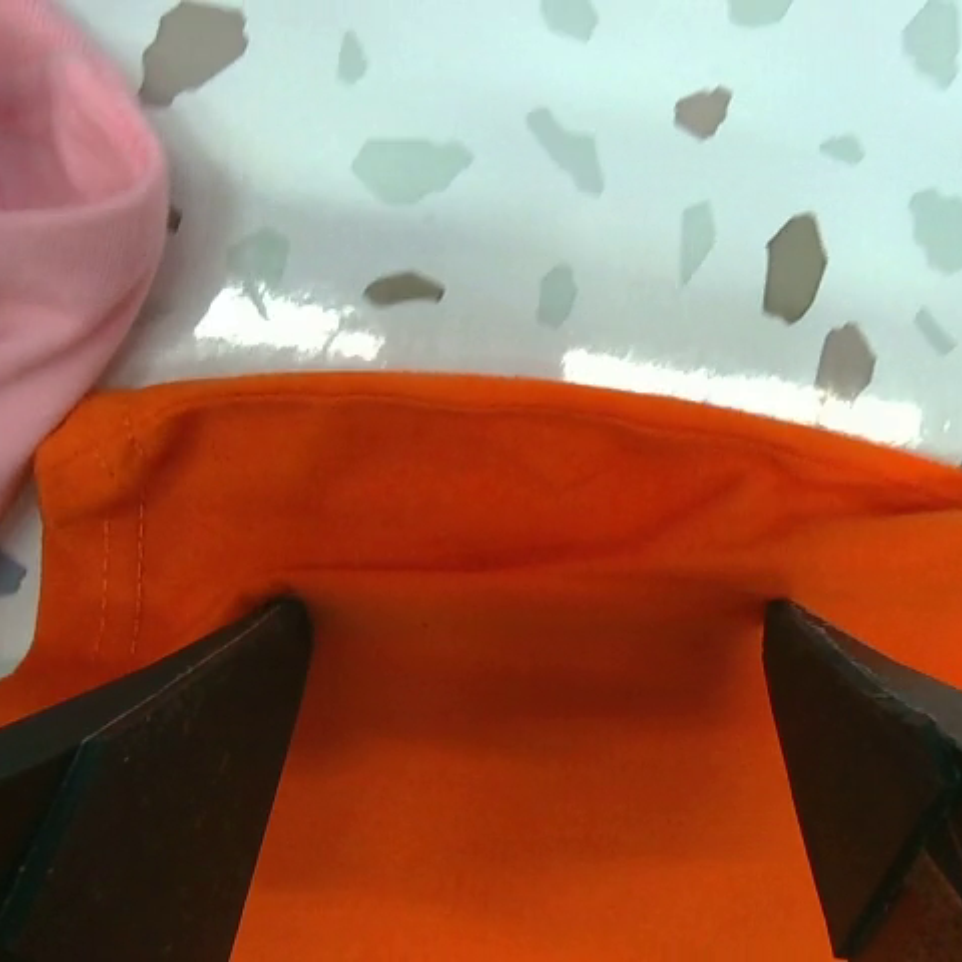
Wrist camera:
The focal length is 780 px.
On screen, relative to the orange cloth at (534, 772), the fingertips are higher.
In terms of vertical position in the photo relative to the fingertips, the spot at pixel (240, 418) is further up.
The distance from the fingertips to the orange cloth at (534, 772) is 3.1 centimetres.
